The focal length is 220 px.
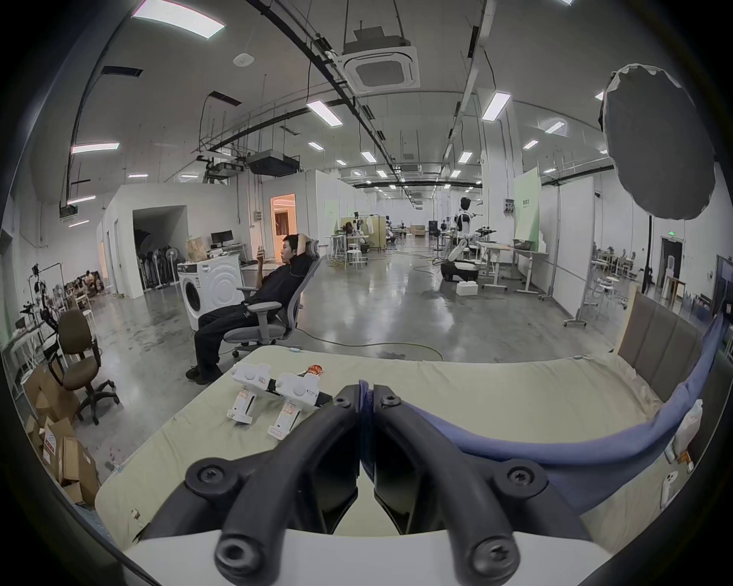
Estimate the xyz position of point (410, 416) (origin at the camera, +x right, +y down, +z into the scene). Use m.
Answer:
(0.017, 0.048, 0.075)

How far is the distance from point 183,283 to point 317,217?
15.867ft

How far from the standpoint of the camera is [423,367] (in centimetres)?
84.3

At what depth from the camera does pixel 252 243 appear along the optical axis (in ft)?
20.728

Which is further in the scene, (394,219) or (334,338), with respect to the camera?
(394,219)

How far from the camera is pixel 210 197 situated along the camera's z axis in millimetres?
5183

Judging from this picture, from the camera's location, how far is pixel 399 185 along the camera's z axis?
20.652 ft

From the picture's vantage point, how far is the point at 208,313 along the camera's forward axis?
1.375 meters

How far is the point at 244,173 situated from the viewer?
5.687 meters

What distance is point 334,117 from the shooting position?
336.9cm

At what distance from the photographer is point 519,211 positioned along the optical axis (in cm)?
322.6

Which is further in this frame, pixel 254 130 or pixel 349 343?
pixel 254 130

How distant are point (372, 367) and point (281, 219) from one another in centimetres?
688.6

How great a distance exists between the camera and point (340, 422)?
0.242 feet

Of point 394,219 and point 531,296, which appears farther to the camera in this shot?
point 394,219

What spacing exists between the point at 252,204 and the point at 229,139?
2.451 meters

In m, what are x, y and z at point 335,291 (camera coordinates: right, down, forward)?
(-0.523, -0.033, 3.546)

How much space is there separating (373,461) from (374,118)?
723.4 centimetres

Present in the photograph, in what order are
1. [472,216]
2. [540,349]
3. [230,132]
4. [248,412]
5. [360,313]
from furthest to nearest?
[230,132]
[472,216]
[360,313]
[540,349]
[248,412]

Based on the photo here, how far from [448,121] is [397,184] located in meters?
2.602

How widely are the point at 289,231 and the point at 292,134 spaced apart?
10.382ft

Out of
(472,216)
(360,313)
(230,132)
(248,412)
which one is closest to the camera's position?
(248,412)

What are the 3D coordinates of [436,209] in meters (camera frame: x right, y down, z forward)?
(2.212, -2.678, 6.303)
